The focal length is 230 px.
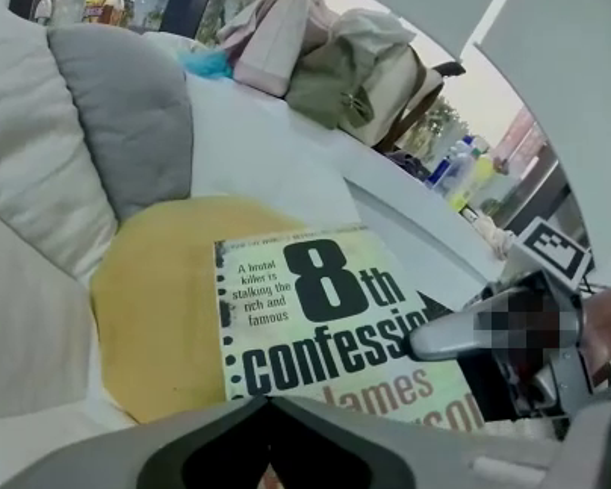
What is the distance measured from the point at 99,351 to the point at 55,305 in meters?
0.06

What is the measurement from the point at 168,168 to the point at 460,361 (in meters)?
0.41

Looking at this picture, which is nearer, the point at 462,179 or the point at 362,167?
the point at 362,167

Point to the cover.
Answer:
(328,320)

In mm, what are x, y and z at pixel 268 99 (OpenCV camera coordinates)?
(-71, -319, 466)

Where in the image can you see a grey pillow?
(124,114)

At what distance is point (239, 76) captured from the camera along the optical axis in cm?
42.9

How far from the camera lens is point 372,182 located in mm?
588

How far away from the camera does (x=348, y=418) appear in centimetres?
7.4

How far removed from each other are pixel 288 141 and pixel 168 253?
0.34 metres

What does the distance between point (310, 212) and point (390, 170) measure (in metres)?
0.29

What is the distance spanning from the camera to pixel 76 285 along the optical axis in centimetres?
15.4

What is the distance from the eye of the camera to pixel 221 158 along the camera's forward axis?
14.72 inches

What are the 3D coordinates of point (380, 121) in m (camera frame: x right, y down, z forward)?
(0.172, -0.278, 0.499)

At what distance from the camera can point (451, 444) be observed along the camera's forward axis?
2.06 inches

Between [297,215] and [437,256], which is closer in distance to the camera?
[297,215]

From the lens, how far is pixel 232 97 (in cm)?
41.4

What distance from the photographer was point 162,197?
0.969 feet

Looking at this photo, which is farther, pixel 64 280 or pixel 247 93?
pixel 247 93
